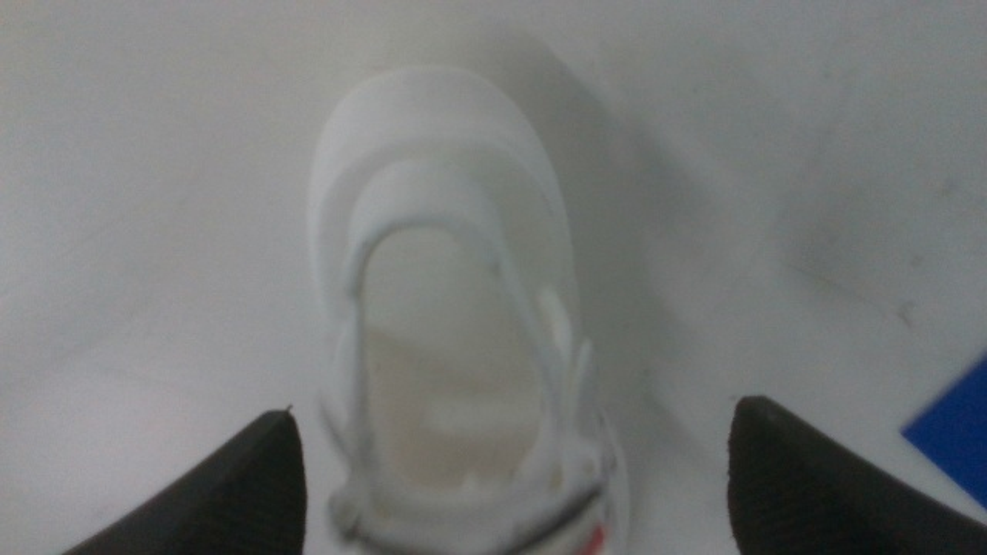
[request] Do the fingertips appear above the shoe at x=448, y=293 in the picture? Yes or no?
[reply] No
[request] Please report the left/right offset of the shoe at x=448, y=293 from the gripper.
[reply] Left by 1.4 centimetres
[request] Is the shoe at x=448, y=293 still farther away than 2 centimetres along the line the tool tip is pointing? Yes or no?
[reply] Yes
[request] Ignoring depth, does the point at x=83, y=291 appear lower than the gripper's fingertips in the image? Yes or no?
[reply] No
